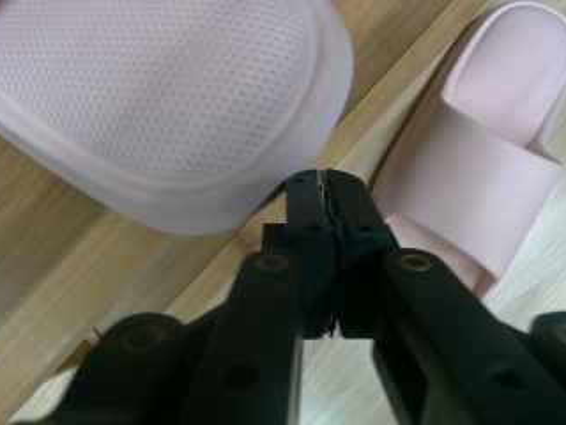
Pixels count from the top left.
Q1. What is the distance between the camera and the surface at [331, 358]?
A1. Around 0.296 m.

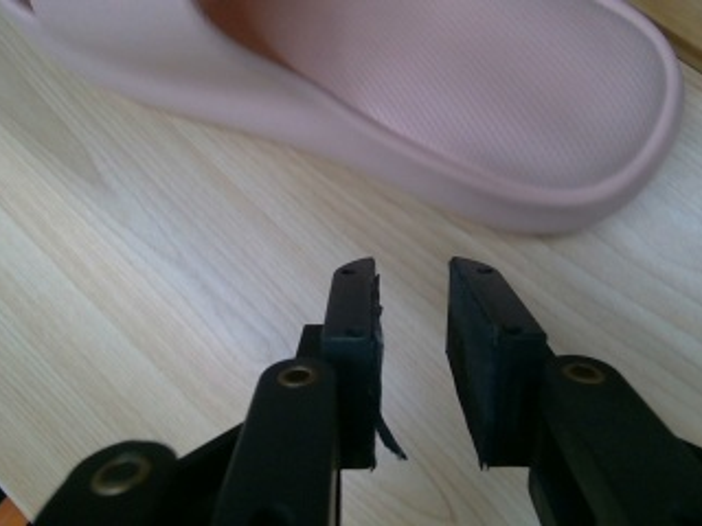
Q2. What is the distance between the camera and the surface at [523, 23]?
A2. Around 0.152 m.

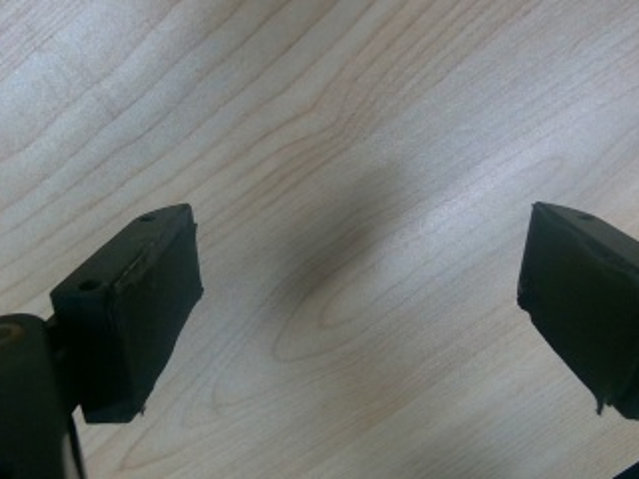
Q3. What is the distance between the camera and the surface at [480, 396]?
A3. Around 0.168 m.

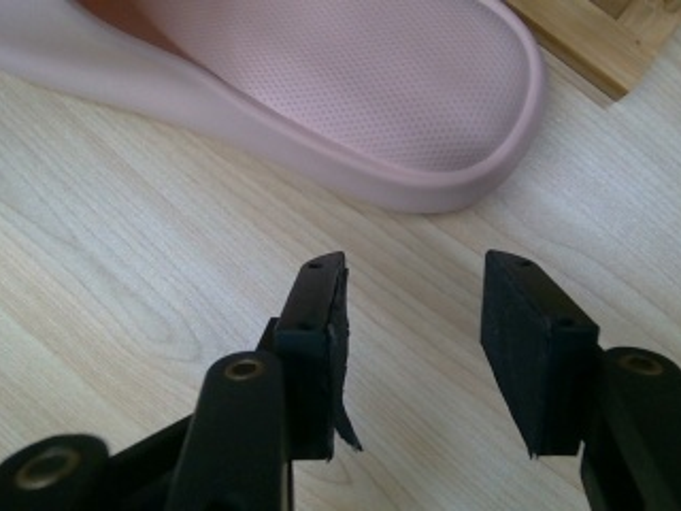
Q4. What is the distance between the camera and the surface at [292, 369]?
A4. Around 0.076 m.

